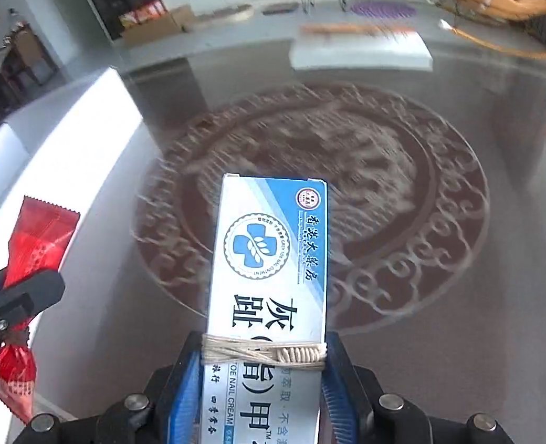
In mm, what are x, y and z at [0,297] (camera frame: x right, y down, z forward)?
(-118, 29, 101)

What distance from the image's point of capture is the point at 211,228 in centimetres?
28.9

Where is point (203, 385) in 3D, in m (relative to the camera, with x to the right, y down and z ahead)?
(-0.023, 0.054, 0.096)

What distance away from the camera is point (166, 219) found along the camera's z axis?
0.310 meters

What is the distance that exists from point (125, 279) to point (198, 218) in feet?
0.296

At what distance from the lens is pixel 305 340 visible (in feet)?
0.324

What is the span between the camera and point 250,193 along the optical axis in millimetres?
118

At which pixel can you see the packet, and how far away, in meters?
(38,244), 0.123 meters

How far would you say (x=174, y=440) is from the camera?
0.199ft

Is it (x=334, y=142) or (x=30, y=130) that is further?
(x=30, y=130)

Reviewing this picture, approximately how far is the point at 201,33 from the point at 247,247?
2.759 meters

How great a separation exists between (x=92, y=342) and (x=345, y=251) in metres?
0.232

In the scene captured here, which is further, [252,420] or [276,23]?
[276,23]

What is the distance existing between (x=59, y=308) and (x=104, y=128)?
0.793 feet

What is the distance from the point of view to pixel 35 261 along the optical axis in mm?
121

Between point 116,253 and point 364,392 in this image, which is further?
point 116,253

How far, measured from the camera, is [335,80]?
40.7 cm

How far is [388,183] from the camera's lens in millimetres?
280
